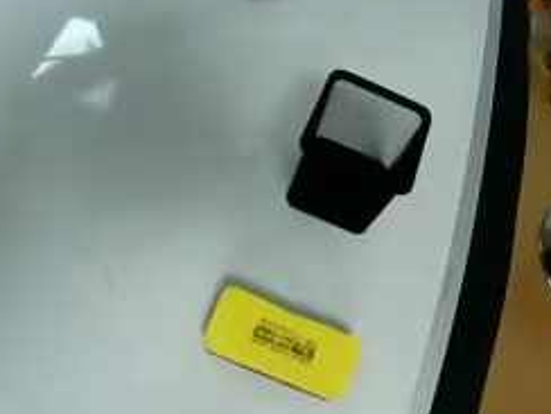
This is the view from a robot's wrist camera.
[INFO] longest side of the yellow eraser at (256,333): 11cm.
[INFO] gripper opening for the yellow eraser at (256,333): 5cm.
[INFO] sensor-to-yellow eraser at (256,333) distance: 33cm.
